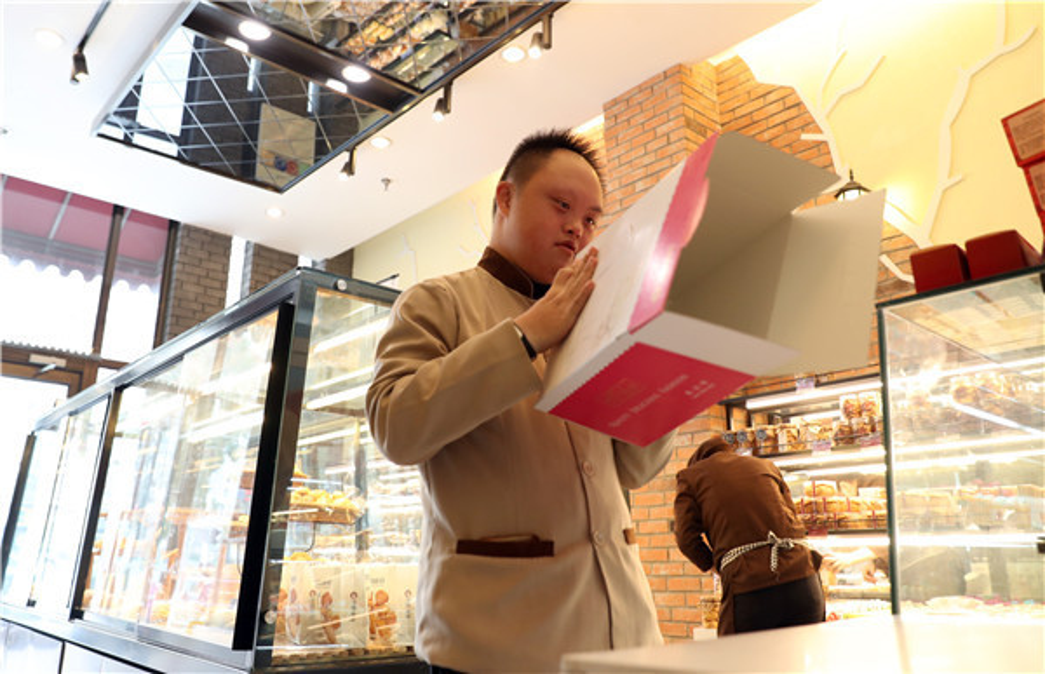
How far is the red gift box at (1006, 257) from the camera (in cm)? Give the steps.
Edges: (968, 267), (1037, 251)
Physical span ~ 12.4 cm
Span in the image = sqrt((1037 - 968)**2 + (267 - 251)**2) = 71 px
Focal length ~ 760 px
Distance = focal length * physical span / span in the image = 760 * 12.4 / 71 = 132.7 cm
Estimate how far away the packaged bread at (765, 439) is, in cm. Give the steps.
Edges: (765, 425), (765, 457)
Physical span ~ 19.6 cm
Span in the image = 457 - 425 = 32 px
Distance = focal length * physical span / span in the image = 760 * 19.6 / 32 = 465.5 cm
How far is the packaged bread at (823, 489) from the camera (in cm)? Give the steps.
Edges: (803, 488), (838, 488)
Physical span ~ 20.1 cm
Span in the image = 838 - 803 = 35 px
Distance = focal length * physical span / span in the image = 760 * 20.1 / 35 = 436.5 cm
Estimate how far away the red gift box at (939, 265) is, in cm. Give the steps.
Edges: (911, 273), (966, 261)
Physical span ~ 10.4 cm
Span in the image = sqrt((966 - 911)**2 + (273 - 261)**2) = 56 px
Distance = focal length * physical span / span in the image = 760 * 10.4 / 56 = 141.1 cm
